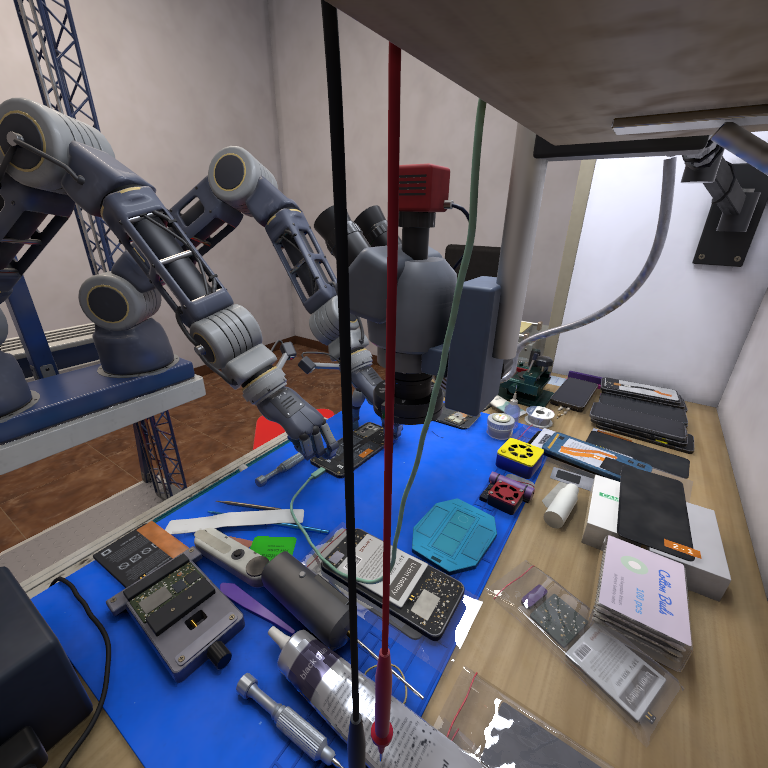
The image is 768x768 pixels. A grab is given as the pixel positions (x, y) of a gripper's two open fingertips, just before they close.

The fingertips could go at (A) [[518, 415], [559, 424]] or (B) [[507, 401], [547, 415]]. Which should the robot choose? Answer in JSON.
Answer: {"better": "A", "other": "finger_hits_object"}

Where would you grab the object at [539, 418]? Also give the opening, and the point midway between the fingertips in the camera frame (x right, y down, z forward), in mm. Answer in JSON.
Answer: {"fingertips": [[520, 415], [558, 423]], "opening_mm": 73, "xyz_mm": [316, 73, 784]}

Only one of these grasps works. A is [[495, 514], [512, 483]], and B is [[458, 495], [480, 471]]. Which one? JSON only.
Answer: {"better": "A", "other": "misses"}

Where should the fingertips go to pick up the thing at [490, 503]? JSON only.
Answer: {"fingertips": [[479, 487], [528, 507]]}

